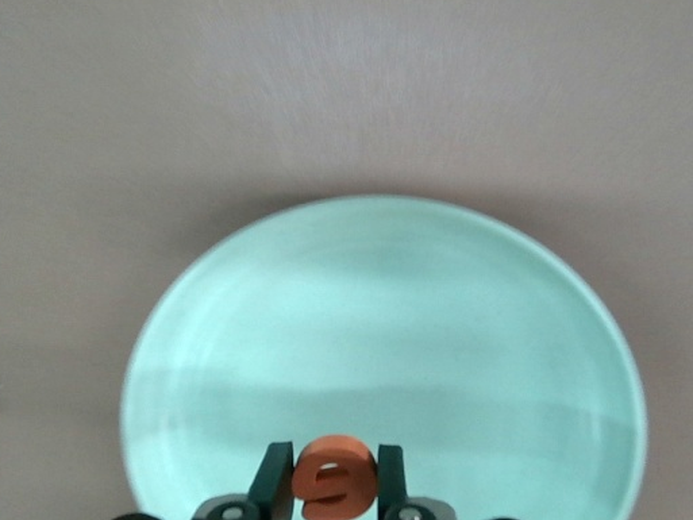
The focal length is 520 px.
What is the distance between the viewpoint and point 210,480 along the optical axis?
222 mm

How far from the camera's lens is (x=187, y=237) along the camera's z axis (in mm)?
208

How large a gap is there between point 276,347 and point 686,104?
0.576ft

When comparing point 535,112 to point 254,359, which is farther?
point 254,359

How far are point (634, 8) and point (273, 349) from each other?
17.8 cm

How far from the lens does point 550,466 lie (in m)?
0.21

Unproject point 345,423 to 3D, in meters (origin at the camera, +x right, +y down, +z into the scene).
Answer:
(-0.001, 0.068, 0.214)

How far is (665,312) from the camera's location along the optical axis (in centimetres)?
19.6

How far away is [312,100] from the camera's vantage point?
0.19m

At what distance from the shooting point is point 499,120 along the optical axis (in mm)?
188

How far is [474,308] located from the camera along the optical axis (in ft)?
0.65

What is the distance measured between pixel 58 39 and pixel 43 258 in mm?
83

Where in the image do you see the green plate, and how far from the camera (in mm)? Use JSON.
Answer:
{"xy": [384, 324], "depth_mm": 204}

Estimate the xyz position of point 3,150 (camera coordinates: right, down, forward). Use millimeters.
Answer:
(-131, -42, 207)

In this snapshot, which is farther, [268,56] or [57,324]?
[57,324]

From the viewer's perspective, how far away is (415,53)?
0.610 ft
